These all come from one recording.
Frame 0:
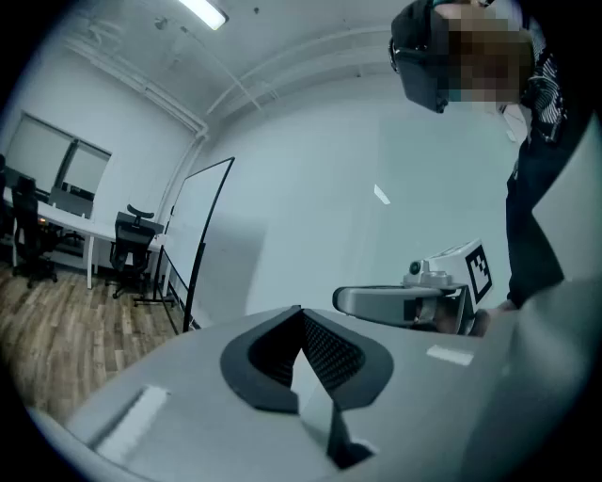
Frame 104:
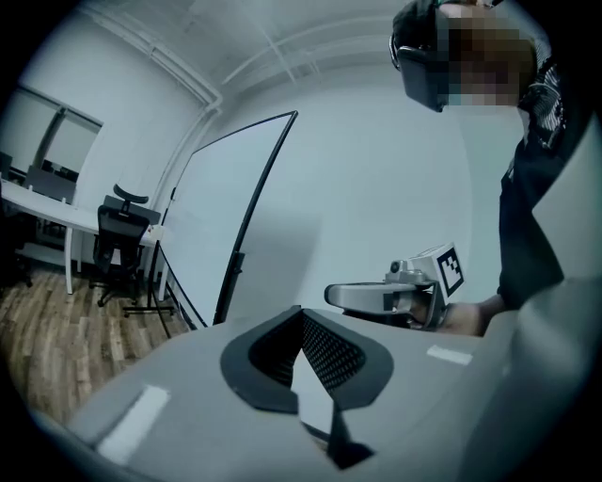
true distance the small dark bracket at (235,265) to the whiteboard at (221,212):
0.23 metres
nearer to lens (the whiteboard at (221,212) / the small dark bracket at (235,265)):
the small dark bracket
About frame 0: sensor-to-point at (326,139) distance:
1.05 metres
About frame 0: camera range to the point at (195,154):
2.02 metres
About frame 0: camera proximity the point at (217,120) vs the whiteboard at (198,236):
the whiteboard at (198,236)
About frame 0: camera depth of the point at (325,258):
0.83 metres
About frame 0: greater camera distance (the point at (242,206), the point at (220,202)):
the point at (220,202)
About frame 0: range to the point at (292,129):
1.29 metres
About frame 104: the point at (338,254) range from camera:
0.70 metres
